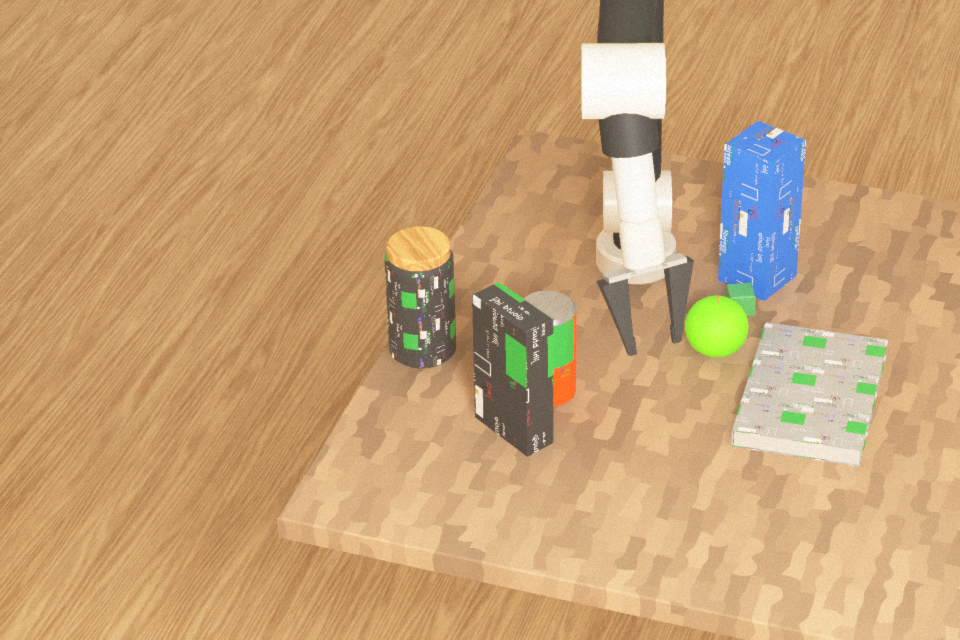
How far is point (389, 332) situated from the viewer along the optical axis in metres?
2.80

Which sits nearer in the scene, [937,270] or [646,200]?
[646,200]

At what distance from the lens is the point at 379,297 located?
4.30 m

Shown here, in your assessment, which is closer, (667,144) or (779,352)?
(779,352)

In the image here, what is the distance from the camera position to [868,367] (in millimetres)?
2757

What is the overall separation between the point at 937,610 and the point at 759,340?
48.3cm

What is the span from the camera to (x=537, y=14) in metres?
5.12

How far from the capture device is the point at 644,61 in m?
2.34

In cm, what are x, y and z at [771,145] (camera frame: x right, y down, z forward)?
(33.8, -20.2, 282.0)

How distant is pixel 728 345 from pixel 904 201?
42.5 centimetres

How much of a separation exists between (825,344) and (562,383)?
0.32 m

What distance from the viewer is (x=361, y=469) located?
104.86 inches

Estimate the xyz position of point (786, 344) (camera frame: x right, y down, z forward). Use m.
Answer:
(0.353, 0.028, 2.795)

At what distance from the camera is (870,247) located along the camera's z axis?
2991 millimetres

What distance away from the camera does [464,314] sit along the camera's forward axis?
2.89 metres

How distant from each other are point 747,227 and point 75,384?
1.62 meters

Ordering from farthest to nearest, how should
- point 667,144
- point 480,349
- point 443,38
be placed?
point 443,38, point 667,144, point 480,349
